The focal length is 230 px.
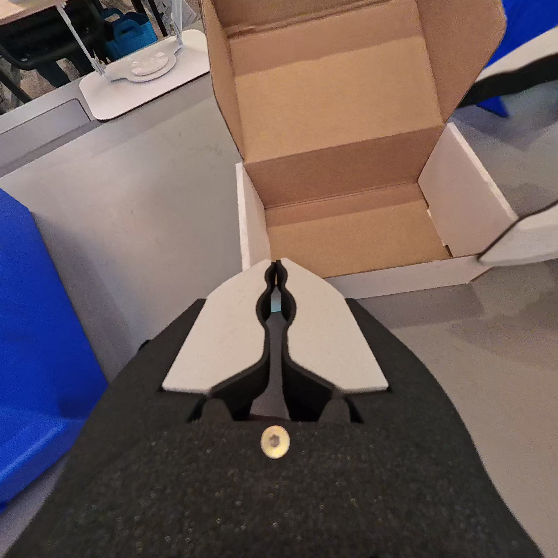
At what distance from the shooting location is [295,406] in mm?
152

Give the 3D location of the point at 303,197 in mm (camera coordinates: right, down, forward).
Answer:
(22, -73, 210)

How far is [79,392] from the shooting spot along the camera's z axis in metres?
0.141

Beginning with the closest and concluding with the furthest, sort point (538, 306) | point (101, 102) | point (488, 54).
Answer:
point (488, 54)
point (538, 306)
point (101, 102)

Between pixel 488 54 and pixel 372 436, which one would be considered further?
pixel 488 54

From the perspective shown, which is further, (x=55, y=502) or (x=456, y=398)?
(x=456, y=398)

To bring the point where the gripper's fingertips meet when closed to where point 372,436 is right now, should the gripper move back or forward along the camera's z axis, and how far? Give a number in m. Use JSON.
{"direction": "back", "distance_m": 0.093}

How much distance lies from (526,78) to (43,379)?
32.5 centimetres

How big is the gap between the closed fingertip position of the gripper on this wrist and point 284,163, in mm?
83

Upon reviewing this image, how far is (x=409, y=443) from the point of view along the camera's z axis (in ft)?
0.171

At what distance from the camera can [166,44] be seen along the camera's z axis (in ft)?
1.295

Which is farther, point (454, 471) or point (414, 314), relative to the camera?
point (414, 314)

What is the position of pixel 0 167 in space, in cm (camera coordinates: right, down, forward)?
(-38.1, -15.2, 32.0)

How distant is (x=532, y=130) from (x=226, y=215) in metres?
0.303

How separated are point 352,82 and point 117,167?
277 millimetres

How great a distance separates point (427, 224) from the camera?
192 mm

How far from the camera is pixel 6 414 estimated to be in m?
0.174

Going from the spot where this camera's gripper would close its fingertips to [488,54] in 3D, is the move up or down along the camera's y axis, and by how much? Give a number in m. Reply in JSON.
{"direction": "up", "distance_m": 0.111}

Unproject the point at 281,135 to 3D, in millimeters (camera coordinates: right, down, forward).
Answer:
(2, -104, 170)

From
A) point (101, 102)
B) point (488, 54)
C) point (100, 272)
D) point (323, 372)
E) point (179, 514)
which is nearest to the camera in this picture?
point (179, 514)

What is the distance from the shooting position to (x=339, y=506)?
0.041m

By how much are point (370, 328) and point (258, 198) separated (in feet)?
0.503

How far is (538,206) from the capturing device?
18.8 centimetres

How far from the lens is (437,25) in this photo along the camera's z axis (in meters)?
0.151

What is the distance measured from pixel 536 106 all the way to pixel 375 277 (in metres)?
0.162

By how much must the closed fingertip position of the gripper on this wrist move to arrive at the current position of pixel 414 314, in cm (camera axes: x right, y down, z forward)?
(9.8, 3.5, 2.4)

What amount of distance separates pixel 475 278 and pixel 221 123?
315 mm
